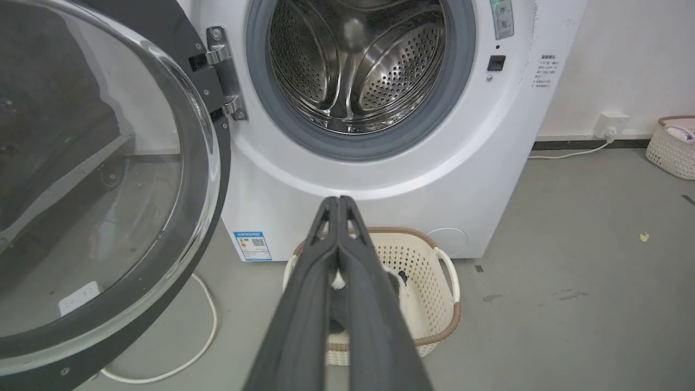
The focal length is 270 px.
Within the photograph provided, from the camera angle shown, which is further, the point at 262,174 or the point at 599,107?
the point at 599,107

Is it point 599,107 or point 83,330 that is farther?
point 599,107

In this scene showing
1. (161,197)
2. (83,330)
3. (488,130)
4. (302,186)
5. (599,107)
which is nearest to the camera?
(83,330)

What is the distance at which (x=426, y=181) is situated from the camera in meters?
0.51

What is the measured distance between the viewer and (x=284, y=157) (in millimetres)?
502

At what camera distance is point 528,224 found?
77.3cm

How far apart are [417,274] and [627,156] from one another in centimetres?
109.7

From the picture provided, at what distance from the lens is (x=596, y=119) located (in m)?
0.97

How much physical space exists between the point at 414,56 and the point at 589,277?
2.333 feet

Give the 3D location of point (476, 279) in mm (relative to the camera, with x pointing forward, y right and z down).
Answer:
(645, 325, 222)

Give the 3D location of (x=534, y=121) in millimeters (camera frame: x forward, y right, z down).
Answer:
(422, 309, -112)

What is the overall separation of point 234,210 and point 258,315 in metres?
0.24

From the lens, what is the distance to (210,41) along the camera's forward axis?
0.38 m

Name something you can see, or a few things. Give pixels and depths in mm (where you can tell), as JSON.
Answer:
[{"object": "basket", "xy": [429, 260], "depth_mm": 550}, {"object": "plush toy", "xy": [395, 278]}]

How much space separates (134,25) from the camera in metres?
0.26

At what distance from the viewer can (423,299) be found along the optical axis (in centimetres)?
57.1

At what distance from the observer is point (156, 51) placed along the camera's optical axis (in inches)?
8.51

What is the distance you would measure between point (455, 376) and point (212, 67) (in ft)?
2.19
